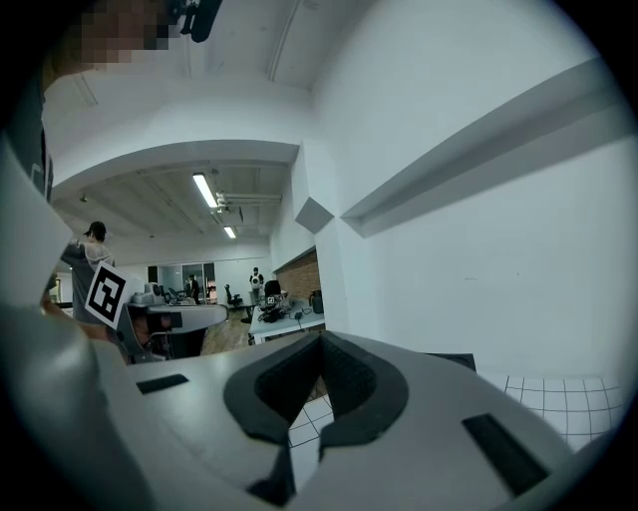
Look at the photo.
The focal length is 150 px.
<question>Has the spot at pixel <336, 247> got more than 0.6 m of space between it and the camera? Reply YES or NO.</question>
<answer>YES</answer>
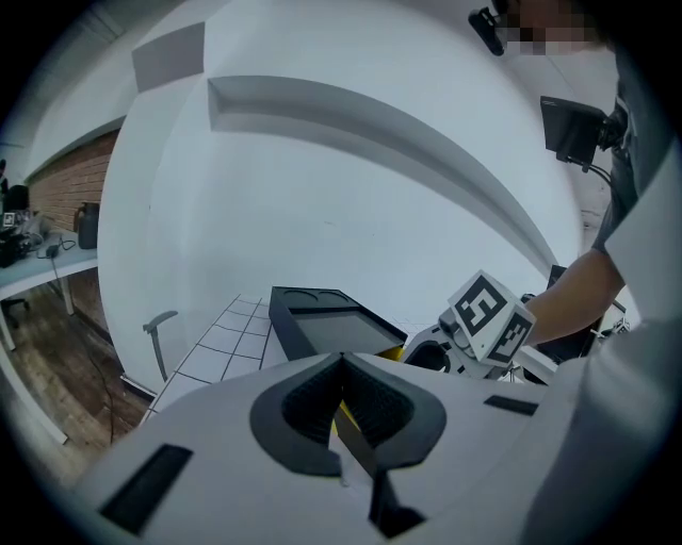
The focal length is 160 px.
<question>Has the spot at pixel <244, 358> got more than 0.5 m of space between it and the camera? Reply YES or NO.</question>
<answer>NO</answer>
